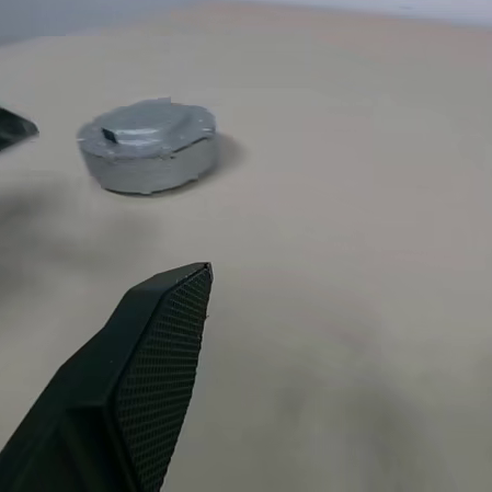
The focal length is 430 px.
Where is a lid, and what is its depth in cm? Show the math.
Position in the image: (149, 159)
Edges: (86, 165), (215, 128)
Span in the image = √((215 - 86)² + (165 - 128)²) = 134 px
Real span ≈ 8.3 cm
Distance from the camera = focal length · real span / span in the image = 430 · 8.3 / 134 = 26.6 cm
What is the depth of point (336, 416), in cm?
14.6
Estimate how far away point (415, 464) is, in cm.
13.0
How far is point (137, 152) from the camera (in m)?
0.25
